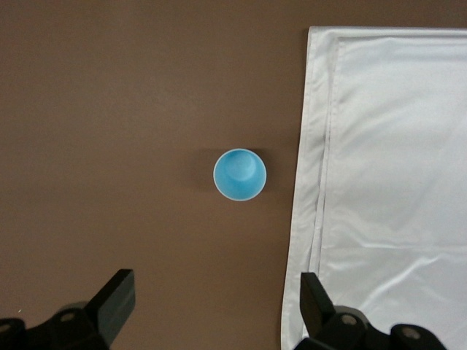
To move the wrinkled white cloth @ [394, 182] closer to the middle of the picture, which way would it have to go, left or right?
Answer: left
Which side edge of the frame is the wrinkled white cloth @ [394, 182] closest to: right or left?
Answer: right
